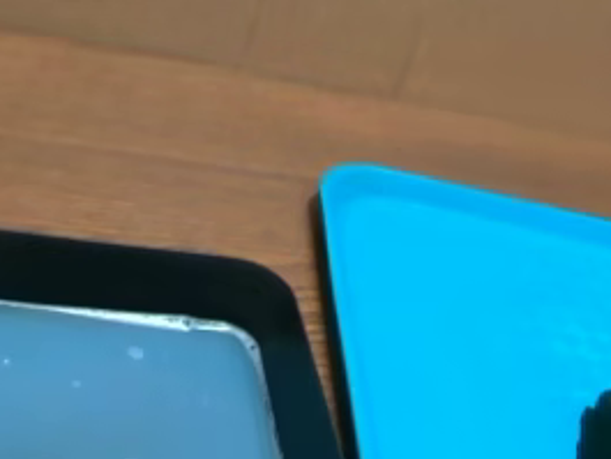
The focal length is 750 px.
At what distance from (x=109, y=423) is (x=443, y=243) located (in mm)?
264

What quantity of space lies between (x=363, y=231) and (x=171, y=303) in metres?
0.165

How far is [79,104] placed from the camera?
497mm

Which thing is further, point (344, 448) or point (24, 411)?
point (344, 448)

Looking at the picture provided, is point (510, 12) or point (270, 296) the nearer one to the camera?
point (270, 296)

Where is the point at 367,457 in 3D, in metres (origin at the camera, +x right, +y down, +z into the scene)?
(0.024, 0.092, 0.319)

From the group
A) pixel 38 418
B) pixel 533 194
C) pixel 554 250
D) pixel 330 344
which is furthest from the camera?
pixel 533 194

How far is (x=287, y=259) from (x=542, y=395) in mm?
147

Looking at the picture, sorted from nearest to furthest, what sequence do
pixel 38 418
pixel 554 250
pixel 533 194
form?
pixel 38 418, pixel 554 250, pixel 533 194

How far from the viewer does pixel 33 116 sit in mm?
468

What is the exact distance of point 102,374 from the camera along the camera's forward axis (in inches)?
12.19

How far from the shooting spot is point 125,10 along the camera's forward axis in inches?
22.72

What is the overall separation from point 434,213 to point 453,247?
37 millimetres

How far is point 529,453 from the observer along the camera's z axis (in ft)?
1.188

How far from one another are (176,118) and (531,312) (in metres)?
0.264

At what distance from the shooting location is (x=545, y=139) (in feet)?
2.310

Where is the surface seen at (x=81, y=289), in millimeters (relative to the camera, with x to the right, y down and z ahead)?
(-100, 27, 328)

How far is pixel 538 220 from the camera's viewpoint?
540 millimetres

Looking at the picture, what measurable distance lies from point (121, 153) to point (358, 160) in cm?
17.9

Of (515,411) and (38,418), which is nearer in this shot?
(38,418)

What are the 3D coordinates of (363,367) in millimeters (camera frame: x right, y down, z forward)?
(26, 65, 370)

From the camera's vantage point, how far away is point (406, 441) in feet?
1.126

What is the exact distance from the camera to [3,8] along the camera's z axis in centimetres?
55.2
